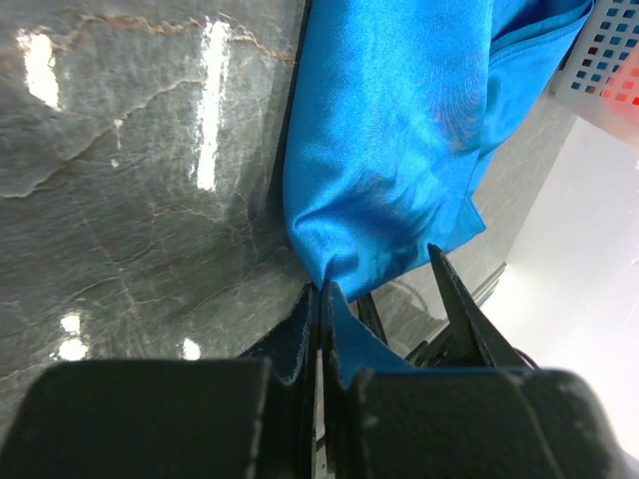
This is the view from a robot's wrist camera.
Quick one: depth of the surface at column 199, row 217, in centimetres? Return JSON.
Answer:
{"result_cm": 12.0}
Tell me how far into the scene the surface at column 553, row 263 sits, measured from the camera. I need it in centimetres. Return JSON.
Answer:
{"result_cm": 73.8}
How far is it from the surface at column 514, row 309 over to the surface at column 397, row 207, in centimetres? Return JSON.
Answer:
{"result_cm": 73.4}
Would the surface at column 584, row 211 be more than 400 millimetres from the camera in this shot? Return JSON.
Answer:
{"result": true}
